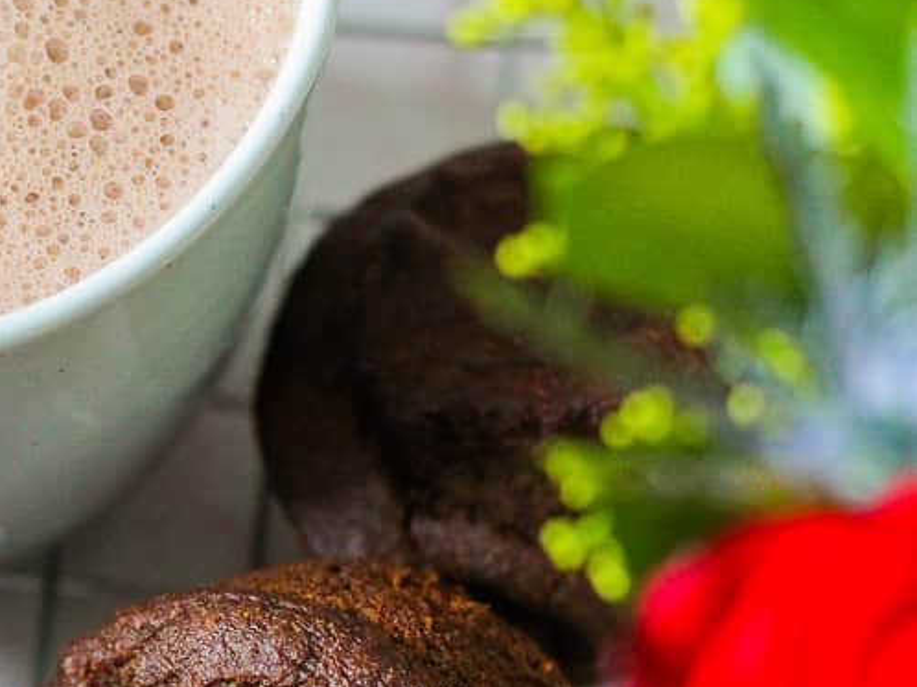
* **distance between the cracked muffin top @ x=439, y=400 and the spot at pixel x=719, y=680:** 16.7cm
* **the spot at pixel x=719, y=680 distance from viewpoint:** 24.4cm
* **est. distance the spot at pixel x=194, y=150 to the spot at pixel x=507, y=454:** 6.9cm
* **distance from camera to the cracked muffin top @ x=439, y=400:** 40.6cm
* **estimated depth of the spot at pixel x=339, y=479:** 41.3cm
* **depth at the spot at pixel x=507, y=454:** 40.8cm
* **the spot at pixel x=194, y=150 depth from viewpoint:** 35.6cm
